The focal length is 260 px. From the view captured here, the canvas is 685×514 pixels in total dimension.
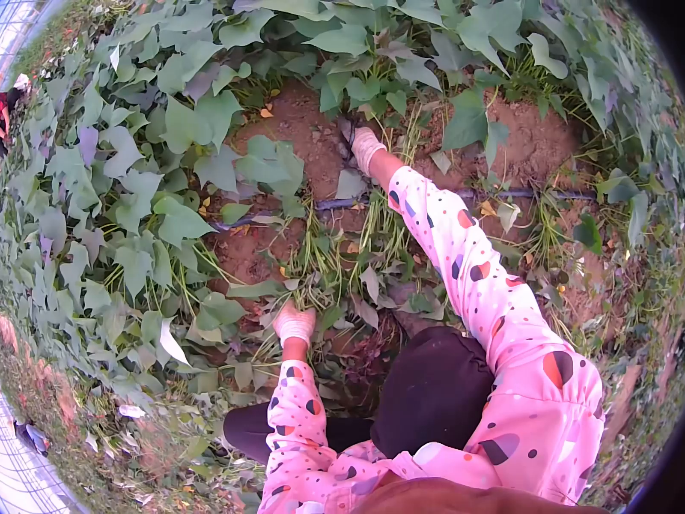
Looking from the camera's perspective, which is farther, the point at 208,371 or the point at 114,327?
the point at 208,371

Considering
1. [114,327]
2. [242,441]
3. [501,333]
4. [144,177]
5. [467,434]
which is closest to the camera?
[467,434]

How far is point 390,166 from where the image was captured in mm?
429

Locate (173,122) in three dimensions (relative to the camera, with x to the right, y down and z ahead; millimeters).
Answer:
(-221, -183, 265)

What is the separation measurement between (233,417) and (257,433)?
6.7 centimetres

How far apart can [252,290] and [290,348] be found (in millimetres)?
143

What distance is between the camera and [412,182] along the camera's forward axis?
40.0cm

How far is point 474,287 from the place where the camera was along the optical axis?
27.7 cm

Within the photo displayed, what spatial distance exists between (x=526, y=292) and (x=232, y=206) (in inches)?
20.73

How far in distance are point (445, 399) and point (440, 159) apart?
506mm

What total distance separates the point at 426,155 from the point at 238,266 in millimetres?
528

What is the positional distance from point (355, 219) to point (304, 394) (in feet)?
1.248

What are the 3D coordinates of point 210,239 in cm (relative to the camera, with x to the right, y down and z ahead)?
(-34.1, -4.4, 62.2)

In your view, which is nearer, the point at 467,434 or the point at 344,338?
the point at 467,434

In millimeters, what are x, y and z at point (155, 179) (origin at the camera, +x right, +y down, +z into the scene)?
(-270, -115, 302)

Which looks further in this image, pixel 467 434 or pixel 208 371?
pixel 208 371

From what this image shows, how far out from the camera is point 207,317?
46.3cm

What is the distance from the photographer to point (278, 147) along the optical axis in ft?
1.299

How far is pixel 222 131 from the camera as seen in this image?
0.984 feet

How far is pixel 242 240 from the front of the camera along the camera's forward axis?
24.41 inches

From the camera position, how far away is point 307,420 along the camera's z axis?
0.397m

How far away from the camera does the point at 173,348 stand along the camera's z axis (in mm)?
403

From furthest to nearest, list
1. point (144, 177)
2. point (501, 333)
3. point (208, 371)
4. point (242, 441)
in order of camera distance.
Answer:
point (208, 371), point (242, 441), point (144, 177), point (501, 333)
